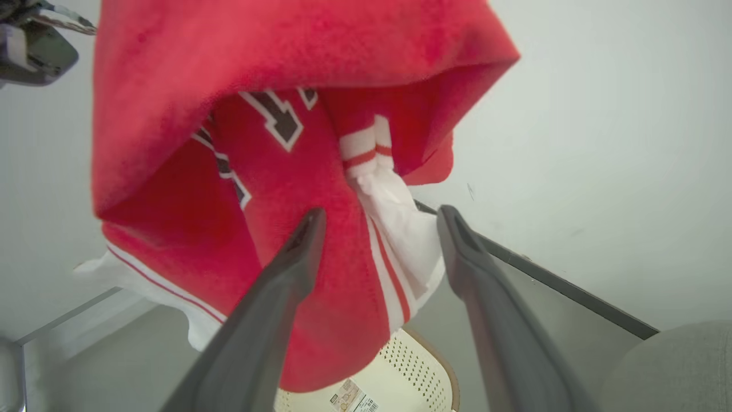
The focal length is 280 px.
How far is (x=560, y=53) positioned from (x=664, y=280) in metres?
0.524

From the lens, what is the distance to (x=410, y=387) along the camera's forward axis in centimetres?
60.1

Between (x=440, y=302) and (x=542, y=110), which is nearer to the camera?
(x=542, y=110)

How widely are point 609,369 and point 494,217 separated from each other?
1.442 ft

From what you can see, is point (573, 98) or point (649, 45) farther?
point (573, 98)

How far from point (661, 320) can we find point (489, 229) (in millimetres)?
438

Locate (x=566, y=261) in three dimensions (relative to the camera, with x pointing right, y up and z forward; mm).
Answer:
(514, -85, 714)

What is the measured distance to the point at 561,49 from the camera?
0.510m

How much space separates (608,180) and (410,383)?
0.592m

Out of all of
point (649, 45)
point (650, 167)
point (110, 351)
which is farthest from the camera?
point (110, 351)

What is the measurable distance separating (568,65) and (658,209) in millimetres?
328

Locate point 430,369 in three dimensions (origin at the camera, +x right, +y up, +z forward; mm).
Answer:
(120, -265, 525)

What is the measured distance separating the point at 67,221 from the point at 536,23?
99.7 centimetres

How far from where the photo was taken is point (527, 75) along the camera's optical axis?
570mm

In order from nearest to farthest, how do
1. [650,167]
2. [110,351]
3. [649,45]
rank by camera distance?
[649,45] → [650,167] → [110,351]

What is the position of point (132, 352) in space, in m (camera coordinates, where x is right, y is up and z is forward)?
(-0.510, -0.269, 0.595)

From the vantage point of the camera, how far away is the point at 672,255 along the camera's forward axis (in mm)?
544

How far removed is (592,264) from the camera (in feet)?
2.202

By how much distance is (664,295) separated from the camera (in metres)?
0.591

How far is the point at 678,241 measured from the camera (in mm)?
525

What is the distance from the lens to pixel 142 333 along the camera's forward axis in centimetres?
61.2

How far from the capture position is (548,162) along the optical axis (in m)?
0.627

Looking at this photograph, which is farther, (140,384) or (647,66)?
(140,384)
